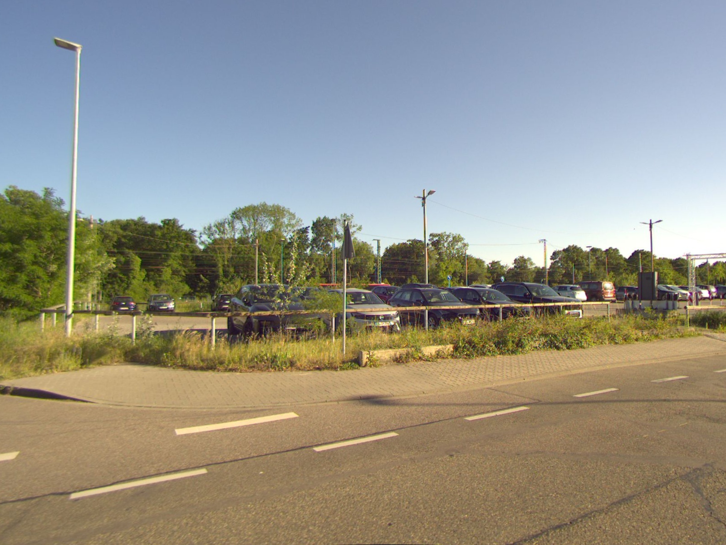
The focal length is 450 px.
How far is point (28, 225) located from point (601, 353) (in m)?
20.1

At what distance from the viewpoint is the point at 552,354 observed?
9.19 m

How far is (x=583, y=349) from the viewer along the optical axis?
9929 mm

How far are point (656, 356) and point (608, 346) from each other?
120 cm

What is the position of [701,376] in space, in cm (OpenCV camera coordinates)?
(538, 159, 677)

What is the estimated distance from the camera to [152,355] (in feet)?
33.6

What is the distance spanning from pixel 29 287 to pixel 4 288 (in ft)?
5.29

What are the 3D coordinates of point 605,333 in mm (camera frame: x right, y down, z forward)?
(6885, 1650, 12224)

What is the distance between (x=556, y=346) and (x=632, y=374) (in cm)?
300

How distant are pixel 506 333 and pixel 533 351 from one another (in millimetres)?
966

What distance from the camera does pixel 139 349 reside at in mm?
10540

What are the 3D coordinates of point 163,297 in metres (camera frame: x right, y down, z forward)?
(-15.58, 1.87, 36.01)

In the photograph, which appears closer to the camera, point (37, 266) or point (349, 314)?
point (349, 314)

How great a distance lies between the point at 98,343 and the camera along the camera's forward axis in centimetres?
1046

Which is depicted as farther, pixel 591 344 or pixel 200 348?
pixel 591 344

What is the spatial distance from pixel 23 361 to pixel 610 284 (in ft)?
125

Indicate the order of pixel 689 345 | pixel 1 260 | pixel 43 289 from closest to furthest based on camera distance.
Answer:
pixel 689 345 → pixel 1 260 → pixel 43 289

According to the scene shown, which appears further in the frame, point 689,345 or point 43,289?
point 43,289

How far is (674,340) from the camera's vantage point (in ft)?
37.1

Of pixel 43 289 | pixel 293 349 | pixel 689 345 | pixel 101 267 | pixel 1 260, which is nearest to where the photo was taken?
pixel 293 349

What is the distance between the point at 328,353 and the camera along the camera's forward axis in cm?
922

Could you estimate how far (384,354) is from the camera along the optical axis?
30.1 feet

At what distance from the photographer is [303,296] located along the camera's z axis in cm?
1091
